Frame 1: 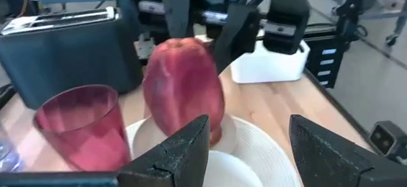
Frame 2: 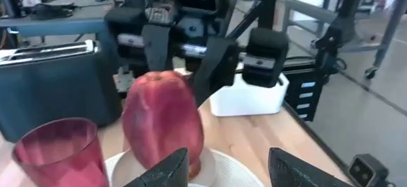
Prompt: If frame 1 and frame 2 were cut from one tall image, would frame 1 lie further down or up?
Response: down

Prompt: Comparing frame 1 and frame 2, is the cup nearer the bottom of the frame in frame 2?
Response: yes

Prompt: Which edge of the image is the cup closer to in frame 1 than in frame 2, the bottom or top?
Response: top

